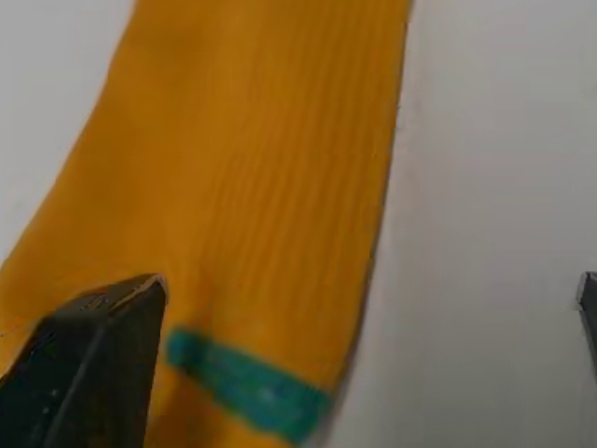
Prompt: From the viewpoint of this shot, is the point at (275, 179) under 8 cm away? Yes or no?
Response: No.

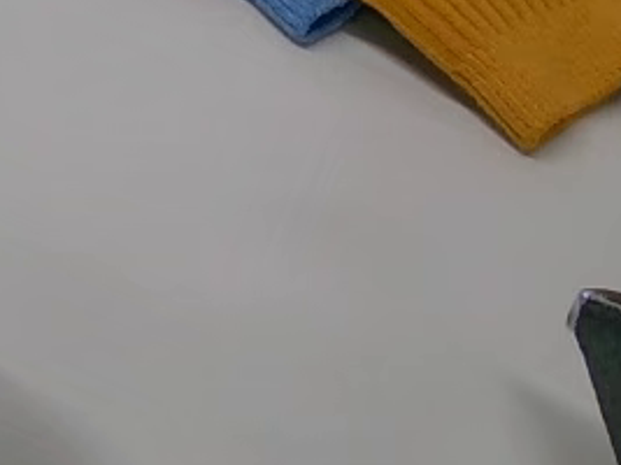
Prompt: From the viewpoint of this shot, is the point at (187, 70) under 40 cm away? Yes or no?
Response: Yes.

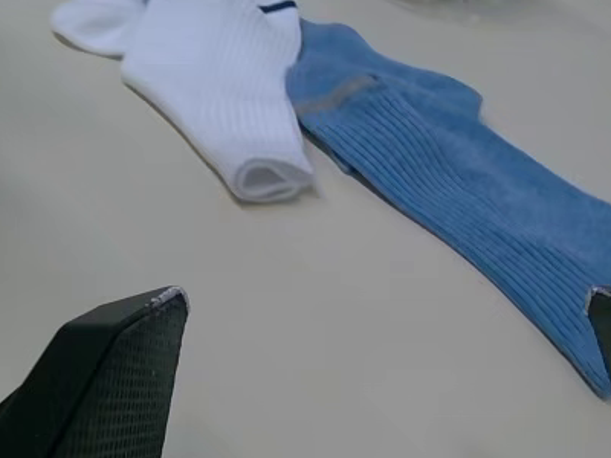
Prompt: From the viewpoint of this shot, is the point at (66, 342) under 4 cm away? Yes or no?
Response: No.

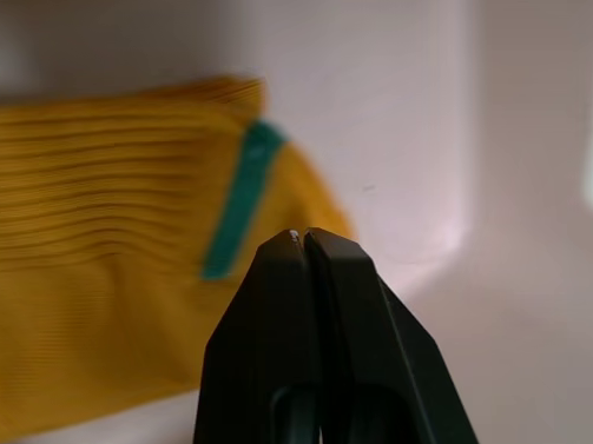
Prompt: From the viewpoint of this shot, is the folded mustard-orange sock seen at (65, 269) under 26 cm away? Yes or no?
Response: Yes.

